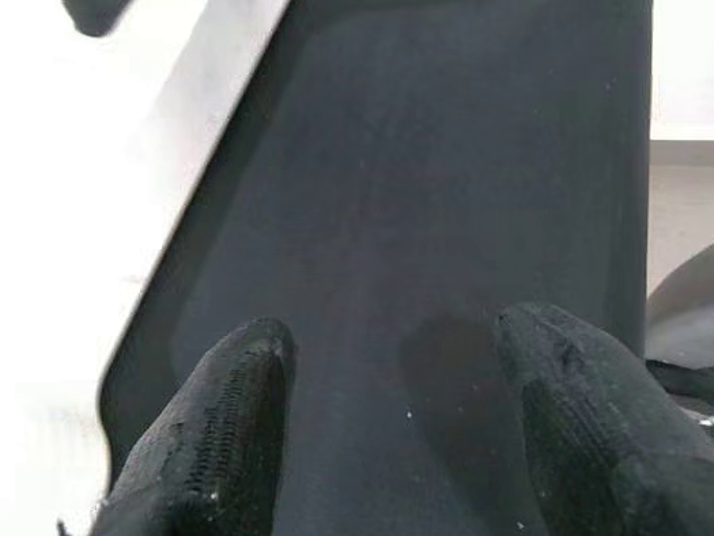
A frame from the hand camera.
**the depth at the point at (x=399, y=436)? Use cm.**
15.8 cm

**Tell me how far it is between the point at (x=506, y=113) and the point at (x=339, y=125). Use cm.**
6.3 cm

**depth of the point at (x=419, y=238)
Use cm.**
18.5 cm

